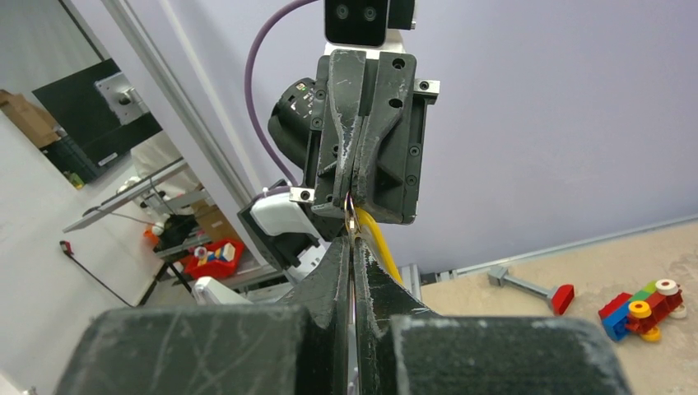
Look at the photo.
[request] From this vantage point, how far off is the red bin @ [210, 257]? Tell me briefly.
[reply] Approximately 1.27m.
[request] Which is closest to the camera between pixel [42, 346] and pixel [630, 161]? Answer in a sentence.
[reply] I'd say pixel [630, 161].
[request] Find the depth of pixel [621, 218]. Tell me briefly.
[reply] Looks like 0.78m.
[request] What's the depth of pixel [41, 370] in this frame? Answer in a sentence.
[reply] It's about 2.01m away.
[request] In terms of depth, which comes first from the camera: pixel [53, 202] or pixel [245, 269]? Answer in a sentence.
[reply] Pixel [245, 269] is the nearer one.
